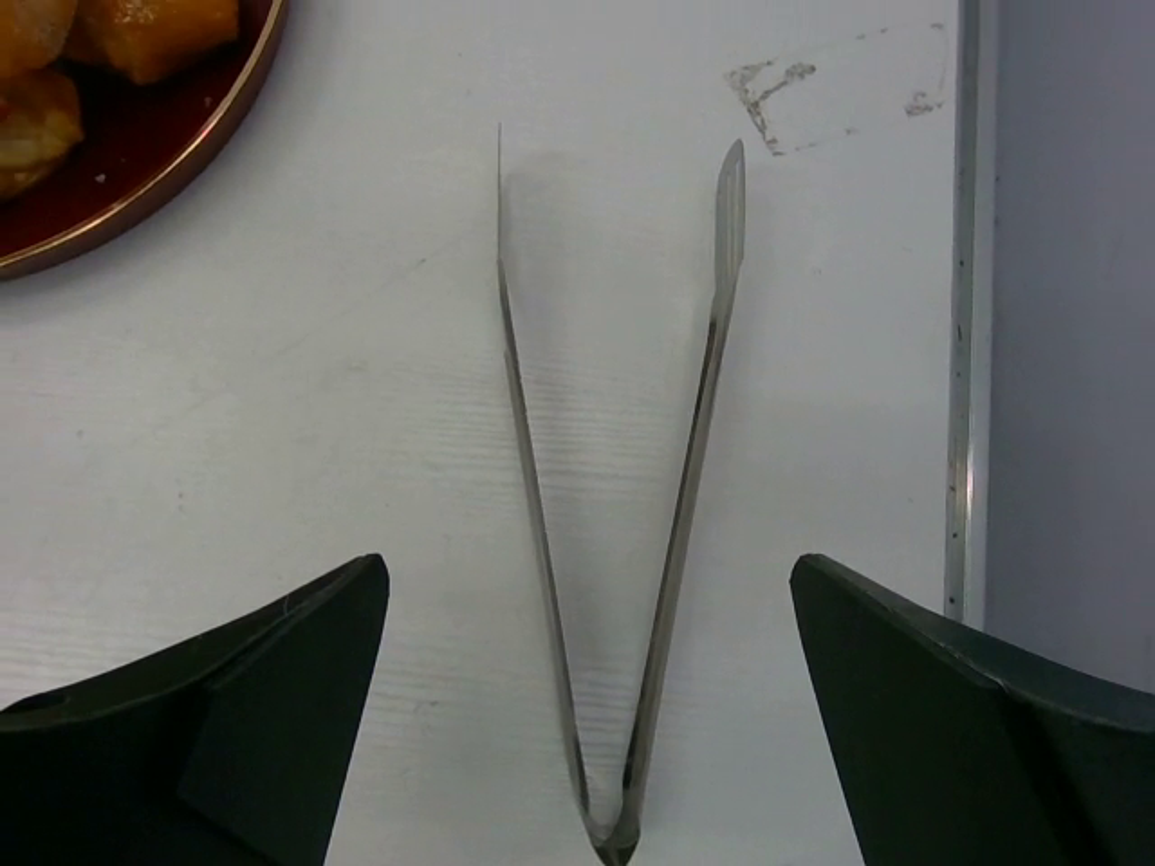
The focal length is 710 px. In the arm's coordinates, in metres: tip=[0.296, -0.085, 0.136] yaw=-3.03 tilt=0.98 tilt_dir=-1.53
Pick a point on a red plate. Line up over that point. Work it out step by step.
Red plate: pixel (154, 136)
Spot straight below the gripper: (555, 521)
Error right in the image ≈ -0.158 m
Error up in the image ≈ 0.151 m
Image right, in the arm's axes = (cos(yaw), sin(yaw)) = (cos(-3.03), sin(-3.03)) = (-0.994, -0.111)
Image up, in the arm's axes = (-sin(yaw), cos(yaw)) = (0.111, -0.994)
Move = error right × image right + error up × image up = -0.158 × (-0.994, -0.111) + 0.151 × (0.111, -0.994) = (0.174, -0.133) m
Target = tip + move = (0.296, -0.085) + (0.174, -0.133) = (0.470, -0.218) m
Distance to move = √(0.174² + (-0.133)²) = 0.219 m
Lined up already (within 0.02 m)? 0.219 ≥ 0.02, so no
